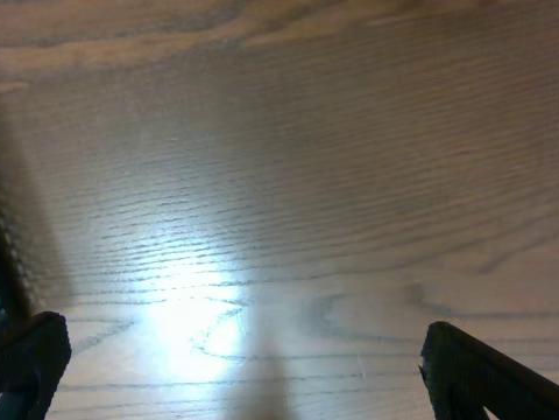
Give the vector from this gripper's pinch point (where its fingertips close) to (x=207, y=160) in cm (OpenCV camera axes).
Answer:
(-3.9, -6.8, 15.6)

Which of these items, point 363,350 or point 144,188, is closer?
point 144,188

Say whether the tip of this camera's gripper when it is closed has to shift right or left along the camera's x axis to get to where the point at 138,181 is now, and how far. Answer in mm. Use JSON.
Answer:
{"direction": "left", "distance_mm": 88}

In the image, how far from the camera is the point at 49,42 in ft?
0.725

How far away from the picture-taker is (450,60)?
24.4cm

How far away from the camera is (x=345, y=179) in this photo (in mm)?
262

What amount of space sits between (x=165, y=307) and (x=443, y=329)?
9.16 inches

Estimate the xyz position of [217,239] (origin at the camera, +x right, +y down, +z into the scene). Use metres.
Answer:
(-0.045, 0.021, 0.268)

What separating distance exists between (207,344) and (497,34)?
0.290 m

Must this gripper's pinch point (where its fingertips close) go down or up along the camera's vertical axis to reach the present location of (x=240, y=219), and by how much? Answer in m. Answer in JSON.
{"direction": "up", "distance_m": 0.027}

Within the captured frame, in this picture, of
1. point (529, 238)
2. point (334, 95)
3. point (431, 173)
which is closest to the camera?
point (334, 95)

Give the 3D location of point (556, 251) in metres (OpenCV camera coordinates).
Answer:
(0.198, 0.030, 0.290)

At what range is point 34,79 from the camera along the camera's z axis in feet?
0.743

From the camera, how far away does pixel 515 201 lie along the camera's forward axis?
27.6 cm

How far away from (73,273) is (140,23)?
181mm

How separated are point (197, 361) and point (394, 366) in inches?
6.21

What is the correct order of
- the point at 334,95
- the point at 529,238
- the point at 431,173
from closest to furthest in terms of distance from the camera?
1. the point at 334,95
2. the point at 431,173
3. the point at 529,238

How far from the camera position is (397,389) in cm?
31.9

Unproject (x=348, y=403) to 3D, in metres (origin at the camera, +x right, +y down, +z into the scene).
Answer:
(0.057, 0.160, 0.320)

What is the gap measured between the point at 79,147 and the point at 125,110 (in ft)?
0.135

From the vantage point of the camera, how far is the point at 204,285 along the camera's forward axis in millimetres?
278

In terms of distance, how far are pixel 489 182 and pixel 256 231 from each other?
0.532 feet

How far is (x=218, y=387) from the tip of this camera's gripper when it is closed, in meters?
0.244

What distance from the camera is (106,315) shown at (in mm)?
280

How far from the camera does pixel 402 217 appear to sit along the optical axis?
27.3cm

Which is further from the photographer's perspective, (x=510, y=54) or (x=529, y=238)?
(x=529, y=238)

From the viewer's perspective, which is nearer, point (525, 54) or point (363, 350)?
point (525, 54)
